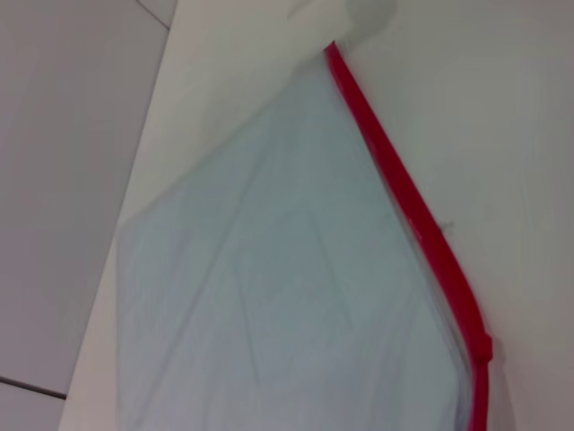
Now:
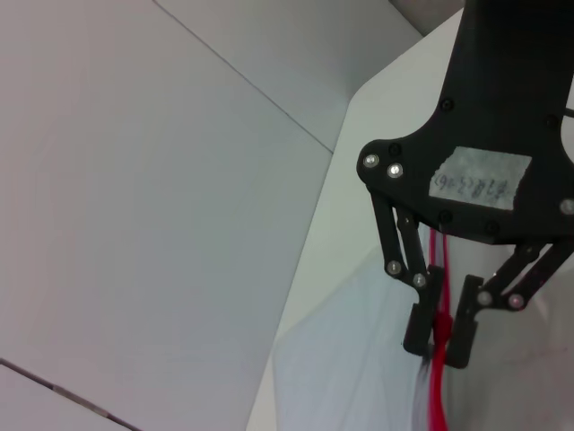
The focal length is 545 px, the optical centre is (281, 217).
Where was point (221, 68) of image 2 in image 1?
out of view
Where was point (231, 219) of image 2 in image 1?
[47, 105]
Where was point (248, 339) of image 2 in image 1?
[80, 244]
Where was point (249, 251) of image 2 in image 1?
[73, 144]
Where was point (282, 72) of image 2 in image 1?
out of view
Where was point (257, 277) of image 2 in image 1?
[86, 174]
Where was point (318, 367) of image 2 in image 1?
[161, 269]
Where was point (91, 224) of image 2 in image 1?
out of view
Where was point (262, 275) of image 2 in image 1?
[91, 171]
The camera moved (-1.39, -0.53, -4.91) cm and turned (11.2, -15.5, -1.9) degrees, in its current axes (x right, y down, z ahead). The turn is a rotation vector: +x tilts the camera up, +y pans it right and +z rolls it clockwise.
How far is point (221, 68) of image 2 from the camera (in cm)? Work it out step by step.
Match in image 1: out of view, so can't triangulate
Depth by eye ~ 63.9 cm
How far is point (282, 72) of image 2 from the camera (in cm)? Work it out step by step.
Match in image 1: out of view, so can't triangulate
Depth by eye ~ 69.8 cm
